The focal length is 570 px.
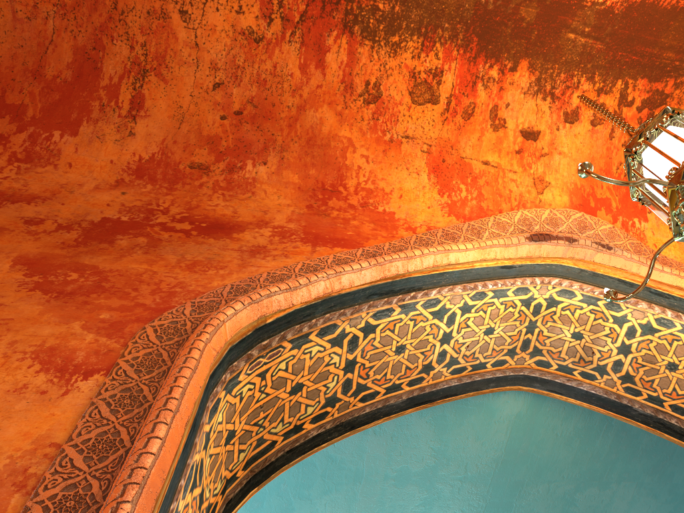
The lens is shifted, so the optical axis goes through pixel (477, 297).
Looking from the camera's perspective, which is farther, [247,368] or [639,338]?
[639,338]

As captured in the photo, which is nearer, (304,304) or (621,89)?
(304,304)

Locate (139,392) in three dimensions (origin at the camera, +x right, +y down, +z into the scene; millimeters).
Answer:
(-1132, 318, 1904)

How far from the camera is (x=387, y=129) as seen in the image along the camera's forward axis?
3799mm

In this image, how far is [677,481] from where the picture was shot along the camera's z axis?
5.29 m

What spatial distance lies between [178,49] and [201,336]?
232 cm

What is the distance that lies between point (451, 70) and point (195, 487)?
2.96 metres

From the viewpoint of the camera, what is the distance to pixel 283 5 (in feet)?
11.6

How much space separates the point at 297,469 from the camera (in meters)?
4.43

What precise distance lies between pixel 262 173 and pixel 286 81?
664 millimetres

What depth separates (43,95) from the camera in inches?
129

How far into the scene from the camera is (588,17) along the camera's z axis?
3767 millimetres

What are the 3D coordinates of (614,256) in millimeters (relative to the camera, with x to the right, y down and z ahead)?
(888, -272, 3762)

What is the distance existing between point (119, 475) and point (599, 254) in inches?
115

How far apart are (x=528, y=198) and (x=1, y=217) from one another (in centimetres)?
289

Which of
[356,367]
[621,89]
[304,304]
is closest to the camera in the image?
[304,304]

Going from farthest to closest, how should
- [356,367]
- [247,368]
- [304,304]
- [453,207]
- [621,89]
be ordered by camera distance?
[621,89] > [453,207] > [356,367] > [304,304] > [247,368]

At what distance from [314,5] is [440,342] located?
2258mm

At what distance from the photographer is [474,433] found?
4.54 metres

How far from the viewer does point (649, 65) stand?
13.3ft

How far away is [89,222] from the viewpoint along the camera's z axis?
2.82 metres

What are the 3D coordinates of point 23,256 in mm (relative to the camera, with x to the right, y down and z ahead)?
(-1979, -178, 2465)

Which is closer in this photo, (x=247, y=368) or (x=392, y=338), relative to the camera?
(x=247, y=368)
